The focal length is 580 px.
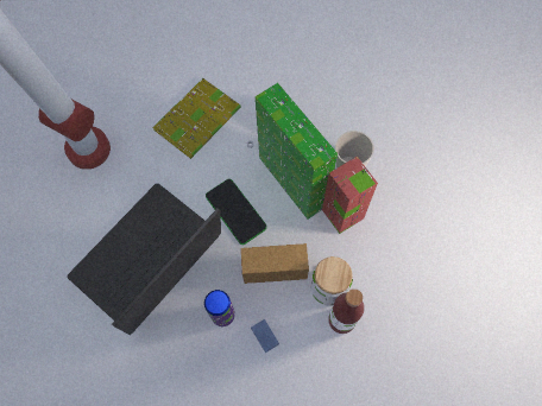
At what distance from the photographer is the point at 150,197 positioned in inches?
54.08

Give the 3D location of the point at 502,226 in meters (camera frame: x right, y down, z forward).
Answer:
(0.531, 0.053, 1.348)

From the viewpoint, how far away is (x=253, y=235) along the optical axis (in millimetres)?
1339

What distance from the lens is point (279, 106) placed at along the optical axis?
3.770 ft

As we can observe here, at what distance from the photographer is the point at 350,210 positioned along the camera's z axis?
1221 mm

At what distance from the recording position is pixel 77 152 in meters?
1.381

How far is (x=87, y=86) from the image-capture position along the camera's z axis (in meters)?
1.506

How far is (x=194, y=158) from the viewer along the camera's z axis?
1.424 m

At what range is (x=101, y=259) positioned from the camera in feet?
4.326

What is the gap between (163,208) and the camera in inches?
53.66

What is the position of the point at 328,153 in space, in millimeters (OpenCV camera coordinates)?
(109, -94, 1109)

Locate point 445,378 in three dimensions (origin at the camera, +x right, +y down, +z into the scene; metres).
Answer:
(0.364, 0.367, 1.226)
